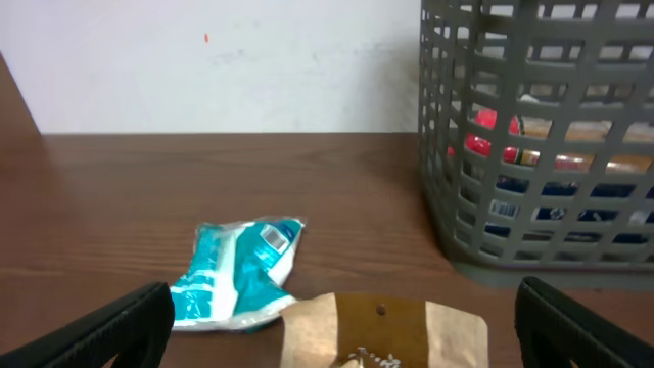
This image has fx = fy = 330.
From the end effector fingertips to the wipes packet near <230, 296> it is 7.3 in.
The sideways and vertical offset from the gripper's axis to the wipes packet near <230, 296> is 3.0 in to the left and 4.7 in down.
